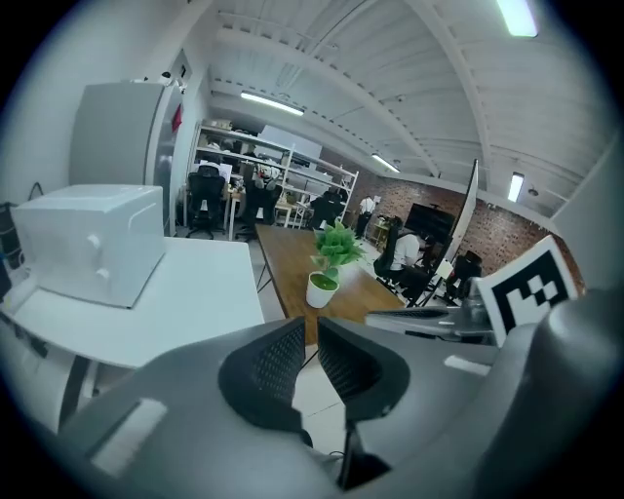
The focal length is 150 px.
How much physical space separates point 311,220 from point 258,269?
130.3 cm

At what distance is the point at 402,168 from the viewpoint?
4.066 meters

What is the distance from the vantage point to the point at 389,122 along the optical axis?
205.3 cm

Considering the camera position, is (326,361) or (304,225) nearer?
(326,361)

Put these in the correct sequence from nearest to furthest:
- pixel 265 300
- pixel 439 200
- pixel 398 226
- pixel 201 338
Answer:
pixel 201 338
pixel 265 300
pixel 398 226
pixel 439 200

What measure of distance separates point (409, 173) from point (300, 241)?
5.016 meters

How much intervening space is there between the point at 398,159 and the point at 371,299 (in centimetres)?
471.2

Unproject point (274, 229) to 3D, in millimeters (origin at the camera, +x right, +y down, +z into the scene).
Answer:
(-289, -139, 1111)

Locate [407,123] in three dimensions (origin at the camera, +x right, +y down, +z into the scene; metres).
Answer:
(1.807, -2.368, 2.004)

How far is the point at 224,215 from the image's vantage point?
241.1cm

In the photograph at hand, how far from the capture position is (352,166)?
16.023ft

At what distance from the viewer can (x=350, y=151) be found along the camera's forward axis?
4009 millimetres

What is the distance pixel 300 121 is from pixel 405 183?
3720 mm

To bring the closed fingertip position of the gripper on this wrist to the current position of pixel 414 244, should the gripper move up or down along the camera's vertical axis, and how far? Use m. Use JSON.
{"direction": "up", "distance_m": 0.095}

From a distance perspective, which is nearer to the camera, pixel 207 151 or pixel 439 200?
pixel 207 151

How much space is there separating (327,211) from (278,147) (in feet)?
6.253

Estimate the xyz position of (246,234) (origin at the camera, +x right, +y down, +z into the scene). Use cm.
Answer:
(-113.1, -22.6, 240.3)

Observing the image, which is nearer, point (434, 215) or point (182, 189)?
point (182, 189)

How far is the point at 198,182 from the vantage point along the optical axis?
1.522 metres

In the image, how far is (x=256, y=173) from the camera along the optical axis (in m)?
1.704

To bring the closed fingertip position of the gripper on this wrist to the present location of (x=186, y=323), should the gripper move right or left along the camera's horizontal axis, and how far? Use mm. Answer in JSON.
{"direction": "left", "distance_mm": 301}

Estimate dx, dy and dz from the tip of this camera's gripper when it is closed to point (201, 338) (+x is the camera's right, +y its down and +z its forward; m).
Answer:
(-0.250, 0.147, 0.137)

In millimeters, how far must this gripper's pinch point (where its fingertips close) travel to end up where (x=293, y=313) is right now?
375

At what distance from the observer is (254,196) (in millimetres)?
1849

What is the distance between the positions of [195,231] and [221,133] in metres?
1.957

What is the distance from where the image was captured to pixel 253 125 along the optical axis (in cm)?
307.2

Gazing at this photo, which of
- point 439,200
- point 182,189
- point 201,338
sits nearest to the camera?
point 201,338
